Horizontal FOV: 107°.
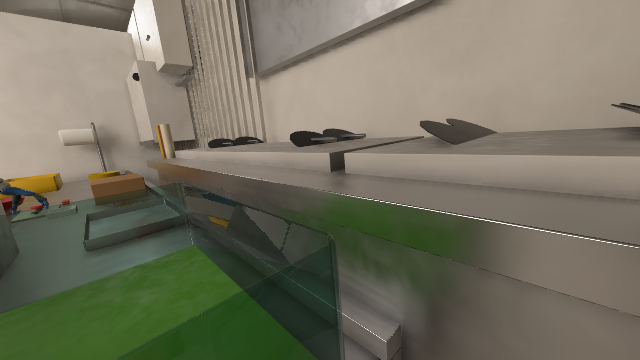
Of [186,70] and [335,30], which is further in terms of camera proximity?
[186,70]

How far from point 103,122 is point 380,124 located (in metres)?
3.383

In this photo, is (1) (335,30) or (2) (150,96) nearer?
(1) (335,30)

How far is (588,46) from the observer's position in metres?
0.634

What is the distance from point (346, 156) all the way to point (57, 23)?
3.877 meters

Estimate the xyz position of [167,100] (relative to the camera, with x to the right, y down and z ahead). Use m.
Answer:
(-1.611, -0.840, 2.522)

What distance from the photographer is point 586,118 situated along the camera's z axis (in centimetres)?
66.1

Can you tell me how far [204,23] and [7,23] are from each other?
2.043m

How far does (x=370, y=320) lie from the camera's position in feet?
1.187

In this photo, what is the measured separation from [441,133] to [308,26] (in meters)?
1.070

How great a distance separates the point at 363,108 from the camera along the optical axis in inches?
46.37

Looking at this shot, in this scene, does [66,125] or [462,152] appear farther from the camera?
[66,125]

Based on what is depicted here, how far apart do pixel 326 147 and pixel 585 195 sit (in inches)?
19.63

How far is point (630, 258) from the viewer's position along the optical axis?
15.3 centimetres

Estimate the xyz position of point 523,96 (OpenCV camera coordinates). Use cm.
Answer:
(63.6, -26.1, 74.6)

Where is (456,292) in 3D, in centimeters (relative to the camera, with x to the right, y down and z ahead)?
(16.1, 13.2, 28.1)

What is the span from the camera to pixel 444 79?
0.895m

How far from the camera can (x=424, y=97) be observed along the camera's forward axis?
960mm

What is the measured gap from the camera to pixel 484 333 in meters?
0.267

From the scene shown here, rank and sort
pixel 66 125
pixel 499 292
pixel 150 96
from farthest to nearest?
pixel 66 125 > pixel 150 96 > pixel 499 292

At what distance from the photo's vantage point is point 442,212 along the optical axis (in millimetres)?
234

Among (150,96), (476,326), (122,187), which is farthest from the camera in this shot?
(150,96)

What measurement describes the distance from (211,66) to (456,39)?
2051mm
